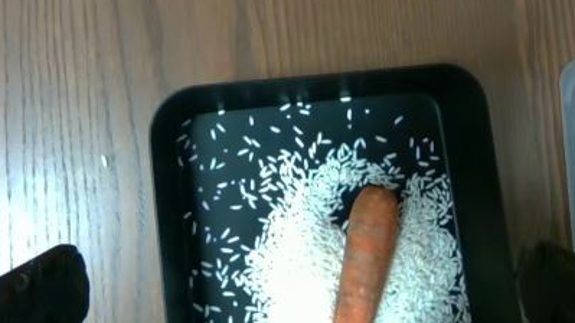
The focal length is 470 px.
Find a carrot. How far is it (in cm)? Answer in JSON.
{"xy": [375, 209], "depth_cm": 26.4}
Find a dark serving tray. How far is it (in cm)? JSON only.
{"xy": [433, 94], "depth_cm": 29.9}
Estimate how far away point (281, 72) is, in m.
0.291
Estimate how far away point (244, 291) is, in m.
0.268
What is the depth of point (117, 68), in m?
0.275
